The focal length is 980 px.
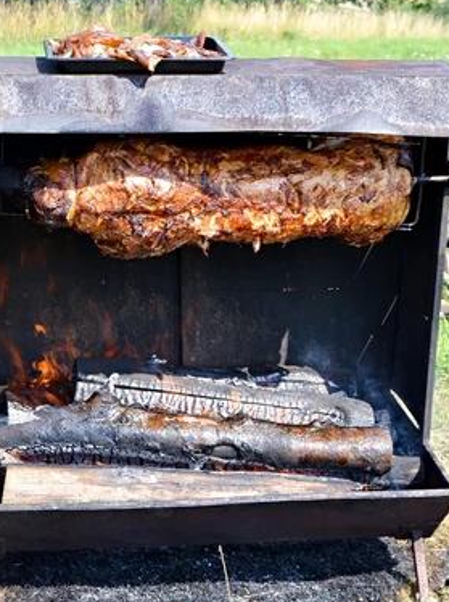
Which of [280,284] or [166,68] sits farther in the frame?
[280,284]

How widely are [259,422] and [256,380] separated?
0.36 m

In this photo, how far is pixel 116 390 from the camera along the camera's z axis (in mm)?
4158

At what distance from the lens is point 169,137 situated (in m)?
3.67

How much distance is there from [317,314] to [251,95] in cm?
142

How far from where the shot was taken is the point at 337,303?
4.44 meters

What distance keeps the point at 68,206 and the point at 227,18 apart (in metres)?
17.2

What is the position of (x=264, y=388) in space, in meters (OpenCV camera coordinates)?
(0.17, 0.38, 4.30)

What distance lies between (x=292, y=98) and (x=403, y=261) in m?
1.22

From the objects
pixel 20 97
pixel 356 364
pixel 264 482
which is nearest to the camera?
pixel 20 97

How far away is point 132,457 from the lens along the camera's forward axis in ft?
13.1

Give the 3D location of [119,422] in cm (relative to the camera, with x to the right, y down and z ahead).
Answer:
(-42, 49, 397)

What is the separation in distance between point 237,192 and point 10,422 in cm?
135

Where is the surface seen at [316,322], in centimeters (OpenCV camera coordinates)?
(42, 10, 449)

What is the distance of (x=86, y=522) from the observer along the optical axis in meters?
3.60

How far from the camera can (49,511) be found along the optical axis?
3.51 metres

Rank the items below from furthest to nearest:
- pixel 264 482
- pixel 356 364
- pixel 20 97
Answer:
pixel 356 364
pixel 264 482
pixel 20 97

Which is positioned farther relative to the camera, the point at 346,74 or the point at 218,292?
the point at 218,292

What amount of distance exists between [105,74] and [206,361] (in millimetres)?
1573

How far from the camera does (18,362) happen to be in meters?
4.36

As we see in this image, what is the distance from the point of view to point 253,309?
4.43m

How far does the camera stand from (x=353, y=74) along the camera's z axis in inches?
138

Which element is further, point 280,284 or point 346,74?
point 280,284
